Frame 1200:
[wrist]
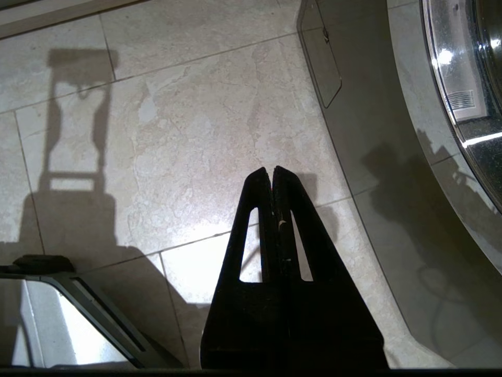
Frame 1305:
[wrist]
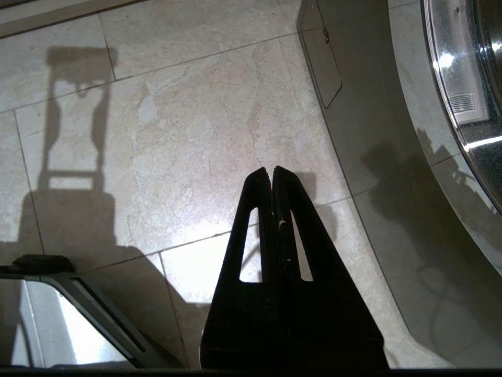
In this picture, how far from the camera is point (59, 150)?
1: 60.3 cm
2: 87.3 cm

1

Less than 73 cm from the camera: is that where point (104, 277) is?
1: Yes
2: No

1

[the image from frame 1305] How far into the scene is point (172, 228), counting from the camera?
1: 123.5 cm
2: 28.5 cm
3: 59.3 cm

3

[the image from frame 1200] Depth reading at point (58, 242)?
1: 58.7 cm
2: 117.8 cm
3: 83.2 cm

1

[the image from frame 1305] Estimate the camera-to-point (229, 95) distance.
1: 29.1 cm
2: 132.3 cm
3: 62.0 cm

3

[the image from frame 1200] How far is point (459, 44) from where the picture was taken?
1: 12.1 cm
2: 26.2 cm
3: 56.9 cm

2

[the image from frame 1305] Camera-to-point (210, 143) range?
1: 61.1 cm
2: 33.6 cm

1

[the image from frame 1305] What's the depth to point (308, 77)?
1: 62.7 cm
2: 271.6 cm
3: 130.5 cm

1

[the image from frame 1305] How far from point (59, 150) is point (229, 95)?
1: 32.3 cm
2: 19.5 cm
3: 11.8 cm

1

